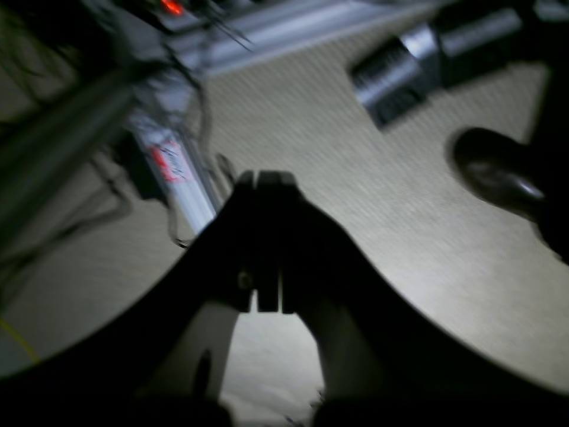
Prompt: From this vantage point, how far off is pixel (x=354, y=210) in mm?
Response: ~678 millimeters.

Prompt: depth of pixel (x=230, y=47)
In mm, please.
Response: ~426 millimeters.

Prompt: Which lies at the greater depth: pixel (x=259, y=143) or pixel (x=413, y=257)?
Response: Pixel (x=413, y=257).

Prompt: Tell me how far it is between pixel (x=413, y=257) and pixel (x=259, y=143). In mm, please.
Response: ~437 millimeters.

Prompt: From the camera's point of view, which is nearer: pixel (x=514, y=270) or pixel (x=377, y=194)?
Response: Pixel (x=377, y=194).

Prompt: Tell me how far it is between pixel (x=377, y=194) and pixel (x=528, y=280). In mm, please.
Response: ~468 millimeters.

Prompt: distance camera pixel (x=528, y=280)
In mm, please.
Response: ~794 millimeters.

